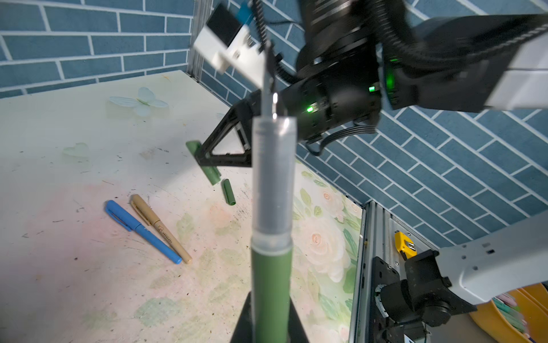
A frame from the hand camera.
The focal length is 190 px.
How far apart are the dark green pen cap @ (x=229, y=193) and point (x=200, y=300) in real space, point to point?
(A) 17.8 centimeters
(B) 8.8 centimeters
(A)

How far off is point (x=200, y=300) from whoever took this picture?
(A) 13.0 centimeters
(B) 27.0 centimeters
(B)

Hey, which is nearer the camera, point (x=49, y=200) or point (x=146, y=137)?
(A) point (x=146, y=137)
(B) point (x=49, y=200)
(B)

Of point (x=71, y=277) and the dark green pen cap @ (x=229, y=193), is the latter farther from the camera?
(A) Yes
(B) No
(A)

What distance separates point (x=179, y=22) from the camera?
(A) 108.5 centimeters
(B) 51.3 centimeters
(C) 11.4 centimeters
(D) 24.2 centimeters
(B)

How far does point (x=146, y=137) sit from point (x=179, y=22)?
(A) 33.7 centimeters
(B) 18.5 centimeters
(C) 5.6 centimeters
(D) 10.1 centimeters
(A)

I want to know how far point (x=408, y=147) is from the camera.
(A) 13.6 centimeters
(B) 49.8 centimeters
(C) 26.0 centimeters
(B)

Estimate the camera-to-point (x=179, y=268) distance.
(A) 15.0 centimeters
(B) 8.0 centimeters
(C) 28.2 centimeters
(C)

